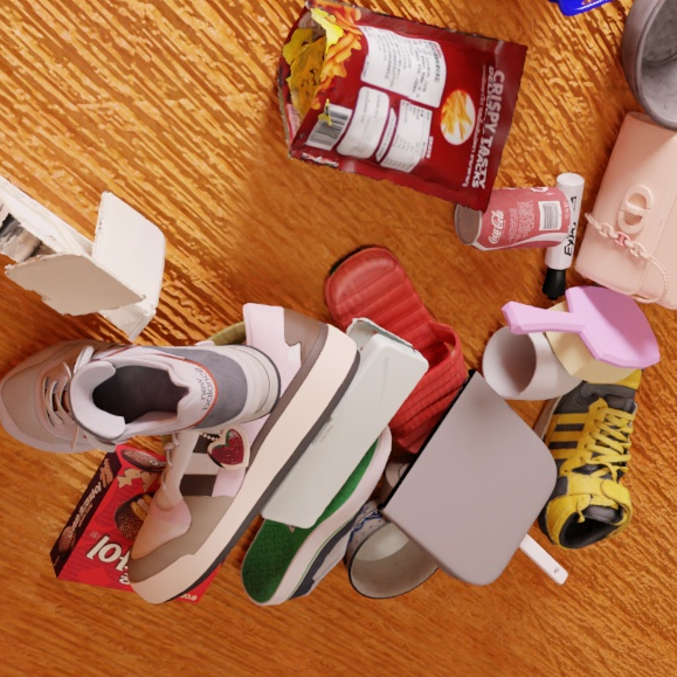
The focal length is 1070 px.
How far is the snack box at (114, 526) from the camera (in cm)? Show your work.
Edges: (127, 445), (88, 585)
Physical size across the line of sight: about 13.7 cm
Apparent size = sqrt((127 - 88)^2 + (585 - 445)^2) = 145 px
Distance = focal length * physical size / apparent size = 1070 * 13.7 / 145 = 101.1 cm
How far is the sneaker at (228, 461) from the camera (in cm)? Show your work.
Edges: (305, 315), (152, 602)
Physical size across the line of sight: about 27.3 cm
Apparent size = sqrt((305 - 152)^2 + (602 - 315)^2) = 325 px
Distance = focal length * physical size / apparent size = 1070 * 27.3 / 325 = 89.9 cm
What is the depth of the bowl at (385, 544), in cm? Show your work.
Edges: (358, 516), (426, 581)
Physical size across the line of sight: about 9.9 cm
Apparent size = sqrt((426 - 358)^2 + (581 - 516)^2) = 94 px
Distance = focal length * physical size / apparent size = 1070 * 9.9 / 94 = 112.7 cm
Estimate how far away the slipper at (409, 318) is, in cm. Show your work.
Edges: (356, 247), (439, 422)
Physical size across the line of sight: about 18.0 cm
Apparent size = sqrt((439 - 356)^2 + (422 - 247)^2) = 194 px
Distance = focal length * physical size / apparent size = 1070 * 18.0 / 194 = 99.3 cm
